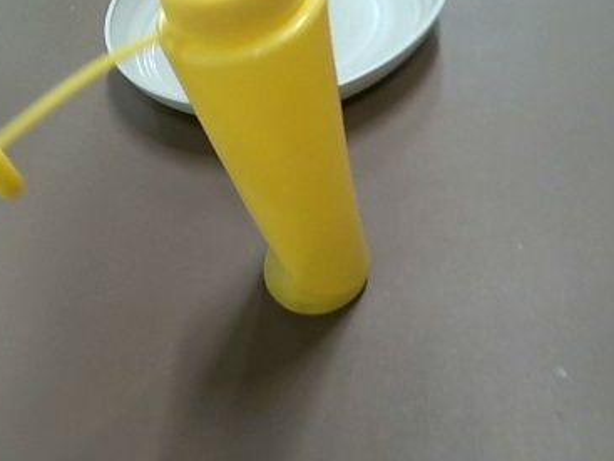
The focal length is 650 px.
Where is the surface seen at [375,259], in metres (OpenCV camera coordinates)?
(0.029, 0.013, 0.281)

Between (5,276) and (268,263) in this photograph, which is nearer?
(268,263)

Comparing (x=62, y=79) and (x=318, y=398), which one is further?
(x=62, y=79)

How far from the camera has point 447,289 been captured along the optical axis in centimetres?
26.8

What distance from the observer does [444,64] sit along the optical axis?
356 mm

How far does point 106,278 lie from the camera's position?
29.5 cm

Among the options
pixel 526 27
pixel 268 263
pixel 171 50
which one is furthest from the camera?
pixel 526 27

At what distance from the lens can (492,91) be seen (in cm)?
33.8

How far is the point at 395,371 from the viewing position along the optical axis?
0.812 ft

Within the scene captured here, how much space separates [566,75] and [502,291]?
13.7 cm

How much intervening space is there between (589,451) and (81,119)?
1.001ft

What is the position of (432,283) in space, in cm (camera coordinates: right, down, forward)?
(5.2, 2.2, 27.1)

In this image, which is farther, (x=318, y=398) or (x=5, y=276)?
(x=5, y=276)

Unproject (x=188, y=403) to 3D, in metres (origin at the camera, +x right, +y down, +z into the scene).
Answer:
(-0.047, 0.068, 0.250)

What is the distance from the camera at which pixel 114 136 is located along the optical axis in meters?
0.36

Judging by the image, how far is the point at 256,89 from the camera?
0.17 m

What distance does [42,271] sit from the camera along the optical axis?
0.30 m

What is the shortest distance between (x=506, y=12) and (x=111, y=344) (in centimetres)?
27.9

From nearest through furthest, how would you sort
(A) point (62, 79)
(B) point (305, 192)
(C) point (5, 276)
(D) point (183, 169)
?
(B) point (305, 192)
(C) point (5, 276)
(D) point (183, 169)
(A) point (62, 79)

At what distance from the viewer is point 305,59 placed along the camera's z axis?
0.17m

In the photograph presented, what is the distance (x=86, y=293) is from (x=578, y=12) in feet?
0.98

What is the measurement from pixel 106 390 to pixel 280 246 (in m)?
0.10

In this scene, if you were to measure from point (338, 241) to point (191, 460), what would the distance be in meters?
0.10
